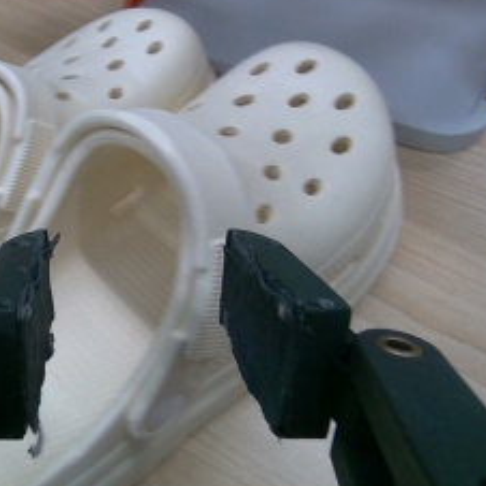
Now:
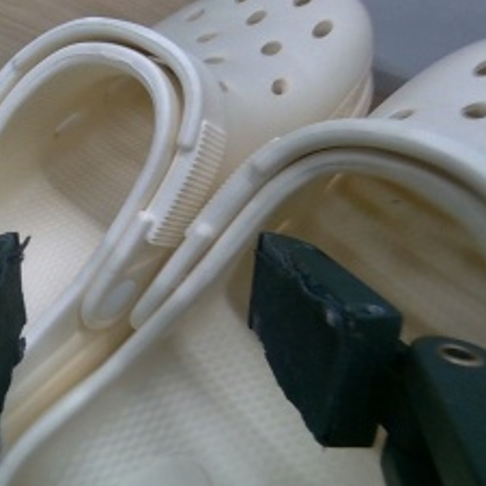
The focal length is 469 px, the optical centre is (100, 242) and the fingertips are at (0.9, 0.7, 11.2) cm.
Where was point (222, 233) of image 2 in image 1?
[45, 196]
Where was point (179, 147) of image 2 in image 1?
[15, 139]
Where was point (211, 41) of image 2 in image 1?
[73, 63]
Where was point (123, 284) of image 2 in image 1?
out of view
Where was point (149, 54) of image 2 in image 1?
out of view
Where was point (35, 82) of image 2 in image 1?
out of view
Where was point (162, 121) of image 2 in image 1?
[2, 123]
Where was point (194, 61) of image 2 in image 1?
[25, 79]
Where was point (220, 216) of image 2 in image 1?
[41, 184]
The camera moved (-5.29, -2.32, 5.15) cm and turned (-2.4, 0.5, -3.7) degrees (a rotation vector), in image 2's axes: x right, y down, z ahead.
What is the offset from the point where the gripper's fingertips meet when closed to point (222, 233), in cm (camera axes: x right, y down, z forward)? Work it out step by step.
Match in image 1: (45, 196)
Lens distortion: small
Corrected for the turn = (45, 196) rotated by (2.4, -0.5, 3.7) degrees = (44, 172)
Shift in x = 44 - 222 = -178 px
Pixels from centre = 44 - 100 = -56 px
Depth = (focal length * move right - pixels from centre * move ahead) / shift = (469 * (-5.29) - (-56) * 5.15) / (-178) = (-2481.01 - (-288.4)) / (-178) = -2192.61 / (-178) = 12.3 cm
Right of the camera = (x - centre x) * depth / focal length = (222 - 100) * 12.3 / 469 = 3.2 cm
Down from the camera = (y - centre y) * depth / focal length = (233 - 242) * 12.3 / 469 = -0.2 cm
Offset = (right, down, depth) - fingertips = (3.2, -0.2, 12.3) - (0.9, 0.7, 11.2) = (2.3, -0.9, 1.1) cm
Between the fingers? maybe
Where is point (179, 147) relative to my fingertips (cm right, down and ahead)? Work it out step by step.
Match in image 1: (15, 139)
Lens distortion: small
Corrected for the turn = (15, 139) rotated by (2.4, -0.5, 3.7) degrees = (17, 113)
Shift in x = 17 - 179 = -162 px
Pixels from centre = 17 - 100 = -83 px
Depth = (focal length * move right - pixels from centre * move ahead) / shift = (469 * (-5.29) - (-83) * 5.15) / (-162) = (-2481.01 - (-427.45)) / (-162) = -2053.56 / (-162) = 12.7 cm
Right of the camera = (x - centre x) * depth / focal length = (179 - 100) * 12.7 / 469 = 2.1 cm
Down from the camera = (y - centre y) * depth / focal length = (147 - 242) * 12.7 / 469 = -2.6 cm
Offset = (right, down, depth) - fingertips = (2.1, -2.6, 12.7) - (0.9, 0.7, 11.2) = (1.2, -3.3, 1.5) cm
Between the fingers? no
